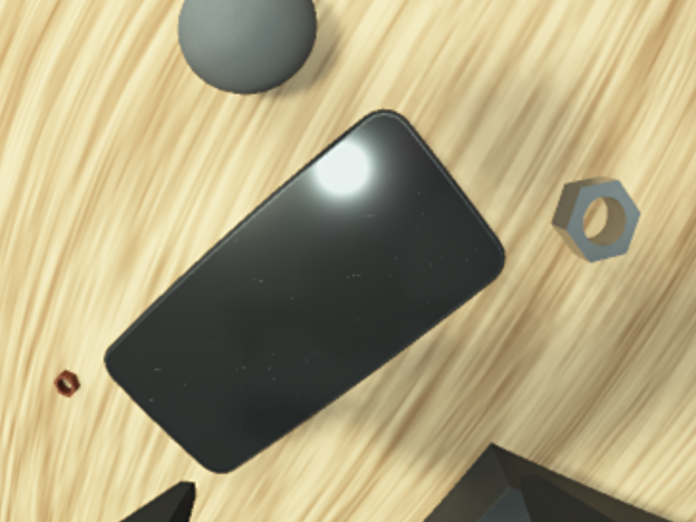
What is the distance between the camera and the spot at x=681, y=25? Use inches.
approx. 5.6 in
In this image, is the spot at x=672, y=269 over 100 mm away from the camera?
yep
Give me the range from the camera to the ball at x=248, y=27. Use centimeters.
approx. 11.1 cm
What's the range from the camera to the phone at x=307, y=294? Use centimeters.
approx. 15.9 cm
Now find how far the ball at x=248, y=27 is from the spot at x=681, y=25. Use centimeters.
approx. 15.6 cm
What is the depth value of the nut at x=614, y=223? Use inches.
approx. 6.1 in
